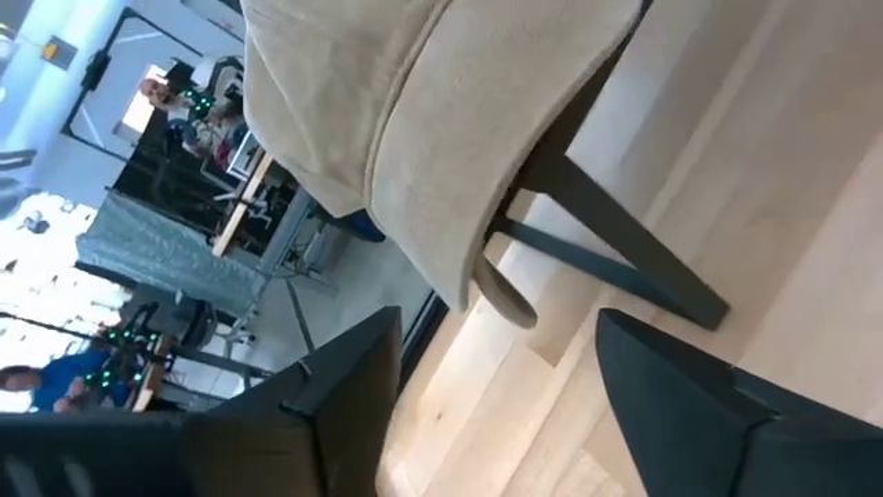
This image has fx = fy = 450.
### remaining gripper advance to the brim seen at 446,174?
Roughly 6.6 cm ahead of the tips.

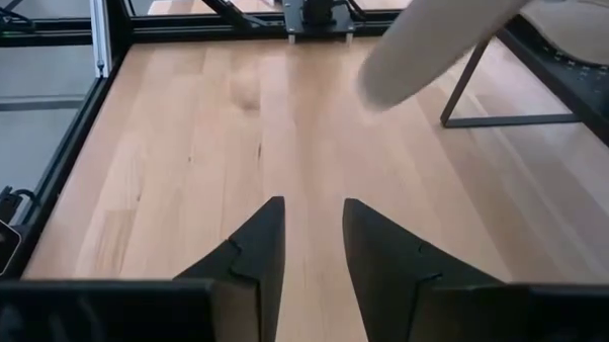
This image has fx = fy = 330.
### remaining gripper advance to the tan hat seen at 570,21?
Roughly 21.4 cm ahead of the tips.

